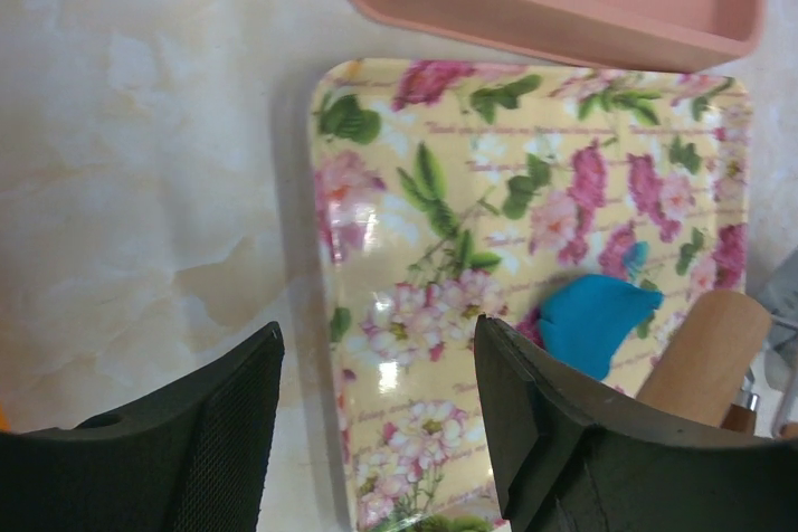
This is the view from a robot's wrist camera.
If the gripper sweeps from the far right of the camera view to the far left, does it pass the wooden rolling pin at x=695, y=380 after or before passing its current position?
Before.
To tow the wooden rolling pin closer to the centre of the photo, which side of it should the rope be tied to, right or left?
Left.
